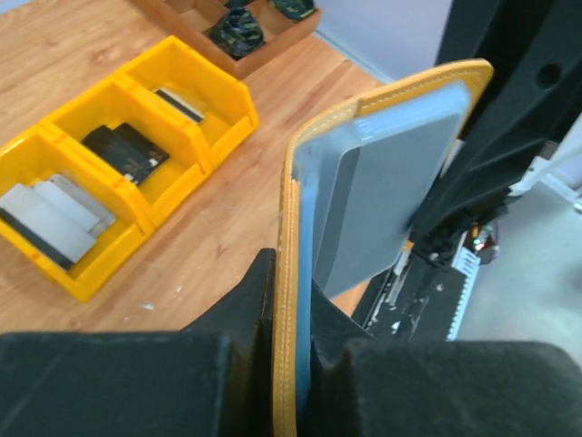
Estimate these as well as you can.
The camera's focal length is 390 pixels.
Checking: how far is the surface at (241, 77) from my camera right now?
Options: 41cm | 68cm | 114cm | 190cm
68cm
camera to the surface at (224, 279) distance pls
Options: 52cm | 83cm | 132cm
52cm
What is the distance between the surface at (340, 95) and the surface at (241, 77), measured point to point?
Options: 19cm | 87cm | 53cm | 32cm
19cm
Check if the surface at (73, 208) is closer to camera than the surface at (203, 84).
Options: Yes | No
Yes
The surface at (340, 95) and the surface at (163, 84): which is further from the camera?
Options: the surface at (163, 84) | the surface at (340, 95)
the surface at (340, 95)
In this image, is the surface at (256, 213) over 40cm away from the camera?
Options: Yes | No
Yes
